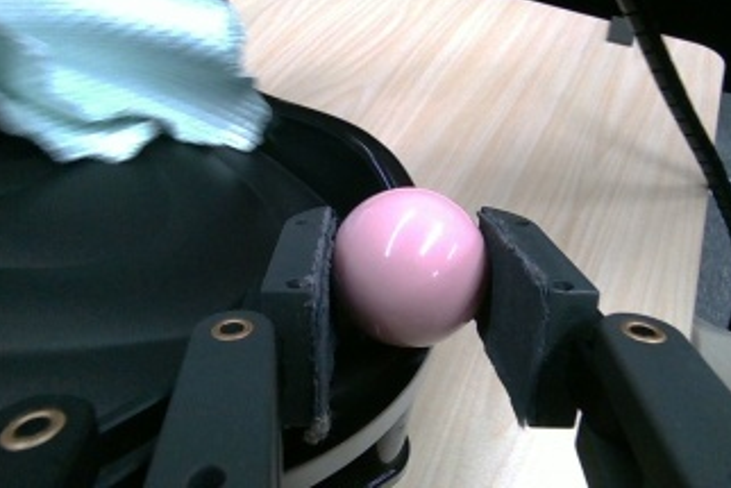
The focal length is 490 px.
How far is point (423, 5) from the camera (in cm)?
45.5
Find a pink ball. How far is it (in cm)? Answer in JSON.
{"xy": [407, 248], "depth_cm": 8.8}
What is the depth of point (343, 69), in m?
0.381
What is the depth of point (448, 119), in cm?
34.4
